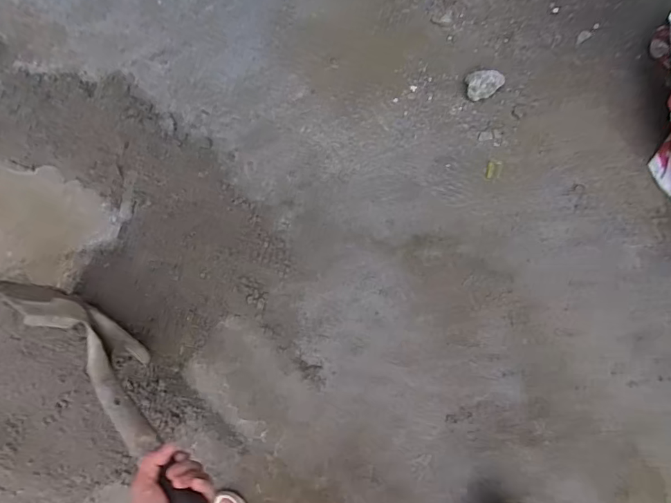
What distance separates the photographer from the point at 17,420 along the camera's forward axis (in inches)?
34.11

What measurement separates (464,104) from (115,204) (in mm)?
758

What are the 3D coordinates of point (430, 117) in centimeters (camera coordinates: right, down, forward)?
(20.7, -29.2, 100.2)

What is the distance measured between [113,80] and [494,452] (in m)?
1.120

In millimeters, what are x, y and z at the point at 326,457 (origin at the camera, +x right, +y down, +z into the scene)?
(-19, 413, 922)

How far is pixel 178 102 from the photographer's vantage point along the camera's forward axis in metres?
1.004

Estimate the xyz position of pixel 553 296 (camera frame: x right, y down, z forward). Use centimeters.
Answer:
(45.2, 9.3, 95.9)

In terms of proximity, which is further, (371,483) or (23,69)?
(23,69)

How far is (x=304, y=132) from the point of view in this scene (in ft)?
3.302

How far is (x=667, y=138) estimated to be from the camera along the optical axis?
3.131 ft

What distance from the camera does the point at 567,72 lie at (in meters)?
1.010

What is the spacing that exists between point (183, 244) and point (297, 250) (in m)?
0.231

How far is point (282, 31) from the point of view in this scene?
101.9 cm

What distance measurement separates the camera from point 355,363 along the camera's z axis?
3.089 ft

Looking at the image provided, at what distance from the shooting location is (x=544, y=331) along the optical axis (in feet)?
3.121

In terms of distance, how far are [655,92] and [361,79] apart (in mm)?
629

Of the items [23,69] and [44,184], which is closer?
[44,184]

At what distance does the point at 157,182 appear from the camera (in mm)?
932

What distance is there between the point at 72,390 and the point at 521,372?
87.8cm

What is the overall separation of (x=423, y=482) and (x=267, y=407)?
0.342 m
